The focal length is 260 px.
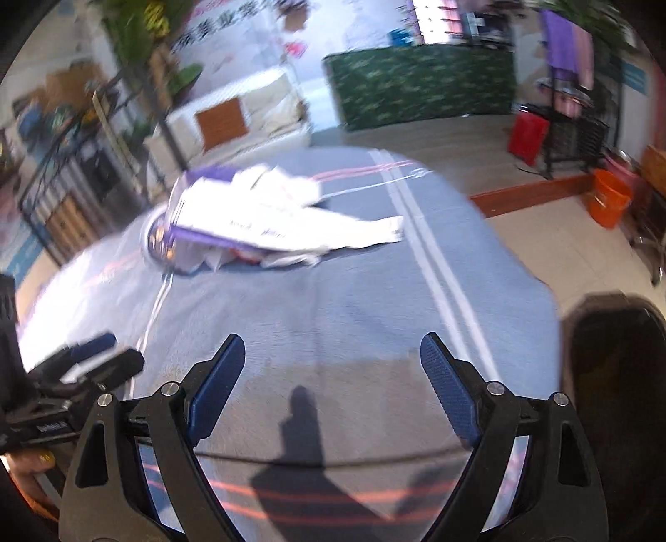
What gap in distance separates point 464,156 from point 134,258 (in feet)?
5.396

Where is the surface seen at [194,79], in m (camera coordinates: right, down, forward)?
(-1.364, -1.847, 1.693)

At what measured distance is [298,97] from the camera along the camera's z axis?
1.238m

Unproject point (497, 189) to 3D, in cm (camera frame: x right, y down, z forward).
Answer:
(80.5, -40.2, 104.1)

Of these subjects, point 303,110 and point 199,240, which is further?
point 303,110

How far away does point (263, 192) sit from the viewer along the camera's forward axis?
25.7 centimetres

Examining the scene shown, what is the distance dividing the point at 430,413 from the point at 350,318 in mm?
85

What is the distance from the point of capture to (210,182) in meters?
0.248

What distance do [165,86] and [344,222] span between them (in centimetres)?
234.9

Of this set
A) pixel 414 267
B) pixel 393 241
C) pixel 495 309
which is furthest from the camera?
pixel 393 241

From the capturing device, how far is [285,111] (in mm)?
1269

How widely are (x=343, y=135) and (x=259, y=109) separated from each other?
804 millimetres

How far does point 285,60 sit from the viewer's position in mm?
1325

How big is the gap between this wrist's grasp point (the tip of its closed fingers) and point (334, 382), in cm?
3.5

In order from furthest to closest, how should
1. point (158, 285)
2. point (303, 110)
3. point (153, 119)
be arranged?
point (153, 119) → point (303, 110) → point (158, 285)

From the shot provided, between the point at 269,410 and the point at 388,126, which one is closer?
the point at 269,410

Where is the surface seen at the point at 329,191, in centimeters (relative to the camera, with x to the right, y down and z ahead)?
(-0.7, -9.9, 31.5)

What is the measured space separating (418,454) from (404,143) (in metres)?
1.853

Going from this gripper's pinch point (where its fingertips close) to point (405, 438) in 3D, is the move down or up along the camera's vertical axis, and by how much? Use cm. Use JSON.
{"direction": "down", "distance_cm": 5.2}

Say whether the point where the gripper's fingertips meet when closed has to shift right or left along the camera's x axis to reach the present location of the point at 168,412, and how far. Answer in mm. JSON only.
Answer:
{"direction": "left", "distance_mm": 51}

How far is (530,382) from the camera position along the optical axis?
112 mm

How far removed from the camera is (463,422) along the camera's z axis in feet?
0.212

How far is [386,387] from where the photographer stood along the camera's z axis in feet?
0.440

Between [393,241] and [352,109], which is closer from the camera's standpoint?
[393,241]

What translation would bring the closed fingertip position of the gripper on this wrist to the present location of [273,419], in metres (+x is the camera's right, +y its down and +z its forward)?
(-0.039, 0.054, 0.006)

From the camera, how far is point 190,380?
2.95 inches

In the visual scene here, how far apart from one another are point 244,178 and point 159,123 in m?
0.780
